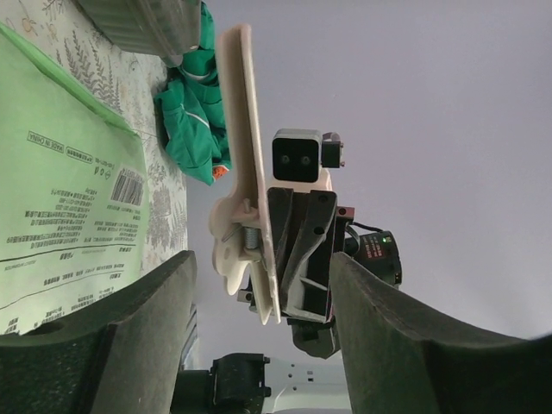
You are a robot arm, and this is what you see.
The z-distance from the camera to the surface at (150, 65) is 51.7 centimeters.
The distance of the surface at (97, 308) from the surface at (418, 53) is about 91.5 centimeters.
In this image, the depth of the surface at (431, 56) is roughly 84.0 centimeters.
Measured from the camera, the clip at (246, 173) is 14.4 centimeters away.
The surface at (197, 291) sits 85.1 centimeters from the camera.
